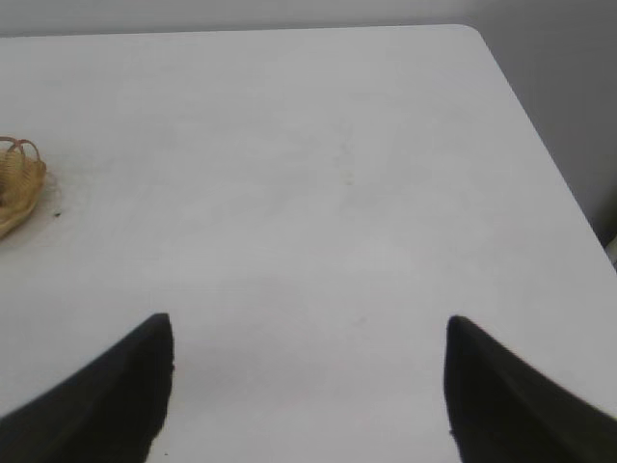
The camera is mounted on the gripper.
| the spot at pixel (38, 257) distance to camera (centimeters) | 41 |
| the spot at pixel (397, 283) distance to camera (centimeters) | 40 |
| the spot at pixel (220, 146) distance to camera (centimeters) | 50 |
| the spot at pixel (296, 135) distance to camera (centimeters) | 52 |
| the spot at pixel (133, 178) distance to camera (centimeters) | 47 |
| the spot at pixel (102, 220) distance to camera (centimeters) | 44 |
